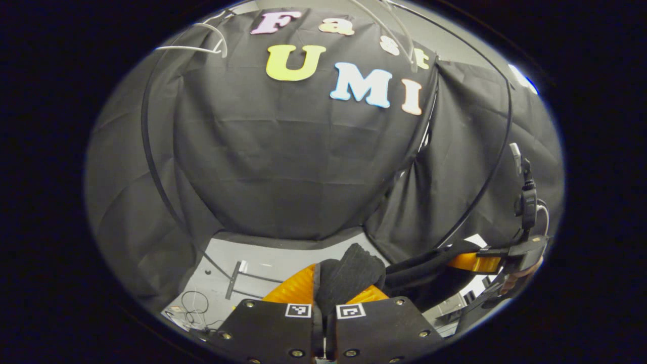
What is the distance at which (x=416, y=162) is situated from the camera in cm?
112.8

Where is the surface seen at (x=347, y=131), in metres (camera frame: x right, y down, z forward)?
(0.155, -0.355, 0.910)

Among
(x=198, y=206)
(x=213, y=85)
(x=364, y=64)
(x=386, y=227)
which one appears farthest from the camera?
(x=386, y=227)

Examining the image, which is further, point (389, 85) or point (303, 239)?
point (303, 239)

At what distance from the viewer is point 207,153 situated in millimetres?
786

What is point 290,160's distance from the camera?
0.92 meters

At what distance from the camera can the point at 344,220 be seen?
4.017ft

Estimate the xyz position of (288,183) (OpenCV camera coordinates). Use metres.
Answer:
(-0.204, -0.005, 0.981)

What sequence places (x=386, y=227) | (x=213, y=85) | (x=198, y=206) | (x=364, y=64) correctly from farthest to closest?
(x=386, y=227) > (x=198, y=206) > (x=364, y=64) > (x=213, y=85)

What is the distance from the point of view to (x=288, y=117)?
31.83 inches

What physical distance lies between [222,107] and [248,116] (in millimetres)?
185

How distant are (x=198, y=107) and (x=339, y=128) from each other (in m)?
0.88

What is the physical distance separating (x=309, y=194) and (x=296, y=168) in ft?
0.70

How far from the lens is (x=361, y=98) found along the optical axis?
2.801 ft

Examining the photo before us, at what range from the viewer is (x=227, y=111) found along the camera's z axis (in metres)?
0.71

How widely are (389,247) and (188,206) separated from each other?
1.45 meters

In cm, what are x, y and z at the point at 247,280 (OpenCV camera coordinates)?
(-45.6, 67.8, 75.6)

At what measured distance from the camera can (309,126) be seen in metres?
0.86

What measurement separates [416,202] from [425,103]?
90.4cm

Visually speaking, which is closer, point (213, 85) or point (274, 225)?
point (213, 85)

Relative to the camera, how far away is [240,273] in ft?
2.59

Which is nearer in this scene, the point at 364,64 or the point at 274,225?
the point at 364,64

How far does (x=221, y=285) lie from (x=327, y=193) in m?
1.02
